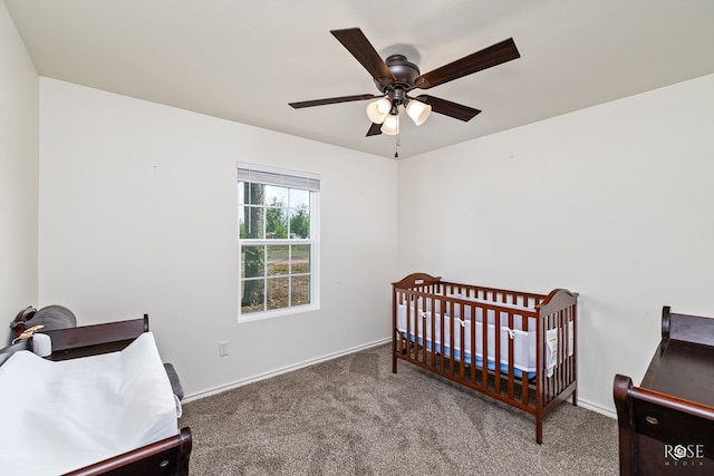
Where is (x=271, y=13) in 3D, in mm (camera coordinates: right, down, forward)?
(-372, -979, 1377)

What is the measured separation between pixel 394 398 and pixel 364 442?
567 mm

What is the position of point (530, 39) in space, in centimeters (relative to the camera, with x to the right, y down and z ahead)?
(84, -97, 153)

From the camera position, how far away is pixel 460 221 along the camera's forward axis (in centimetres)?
318

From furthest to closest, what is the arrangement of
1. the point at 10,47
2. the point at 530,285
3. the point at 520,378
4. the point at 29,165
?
1. the point at 530,285
2. the point at 520,378
3. the point at 29,165
4. the point at 10,47

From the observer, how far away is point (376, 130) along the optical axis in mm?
2131

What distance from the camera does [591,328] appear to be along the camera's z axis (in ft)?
7.68

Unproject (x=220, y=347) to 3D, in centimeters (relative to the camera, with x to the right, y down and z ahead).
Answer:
(-112, 90, 259)

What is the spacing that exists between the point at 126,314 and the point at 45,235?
68 centimetres

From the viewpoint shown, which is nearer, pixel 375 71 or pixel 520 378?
pixel 375 71

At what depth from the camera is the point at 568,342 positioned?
2.29m

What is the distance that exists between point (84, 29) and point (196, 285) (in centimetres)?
169

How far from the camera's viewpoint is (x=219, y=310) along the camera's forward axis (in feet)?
8.48

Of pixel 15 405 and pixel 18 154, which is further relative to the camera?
pixel 18 154

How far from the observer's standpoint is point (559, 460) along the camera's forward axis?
5.85ft

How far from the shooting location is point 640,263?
6.95 ft

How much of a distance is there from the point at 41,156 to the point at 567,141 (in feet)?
11.8

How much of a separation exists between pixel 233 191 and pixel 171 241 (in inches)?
24.3

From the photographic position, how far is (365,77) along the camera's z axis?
1.86m

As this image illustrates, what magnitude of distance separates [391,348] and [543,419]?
5.45 feet

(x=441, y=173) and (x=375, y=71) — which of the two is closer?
(x=375, y=71)

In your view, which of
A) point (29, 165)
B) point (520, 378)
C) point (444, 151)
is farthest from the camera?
point (444, 151)

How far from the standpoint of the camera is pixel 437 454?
6.05ft
